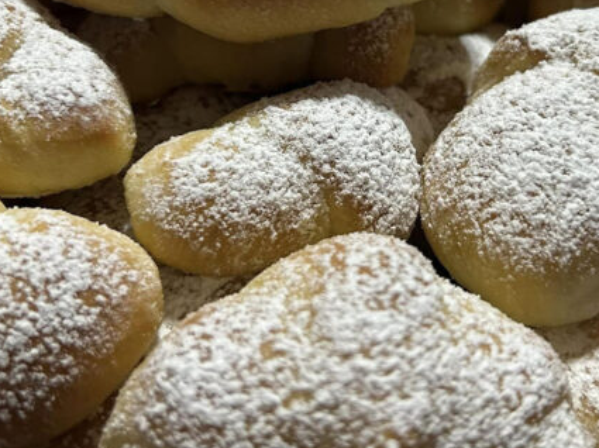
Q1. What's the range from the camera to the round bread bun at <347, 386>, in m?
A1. It's 0.204 m away.

